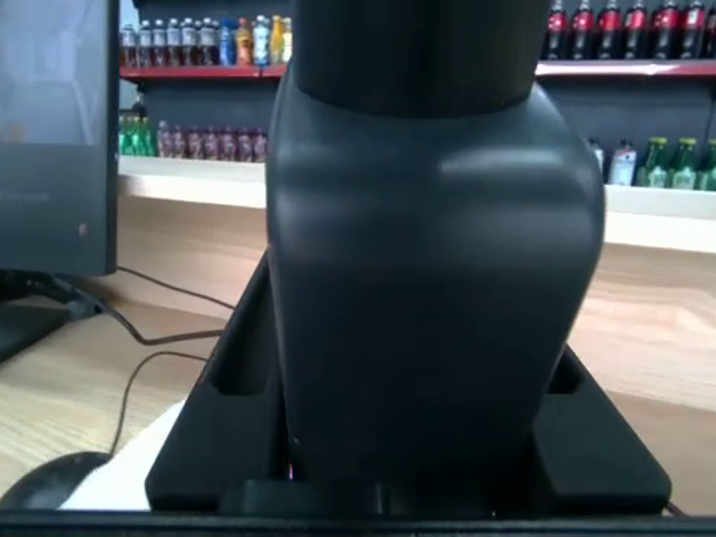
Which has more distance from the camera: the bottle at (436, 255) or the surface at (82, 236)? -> The surface at (82, 236)
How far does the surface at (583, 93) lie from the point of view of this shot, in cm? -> 166.2 centimeters
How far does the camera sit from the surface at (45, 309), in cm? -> 53.9 centimeters
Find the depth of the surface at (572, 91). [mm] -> 1669 millimeters
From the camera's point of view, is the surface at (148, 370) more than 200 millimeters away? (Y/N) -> Y
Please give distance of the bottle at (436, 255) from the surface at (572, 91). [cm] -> 186.4 centimeters
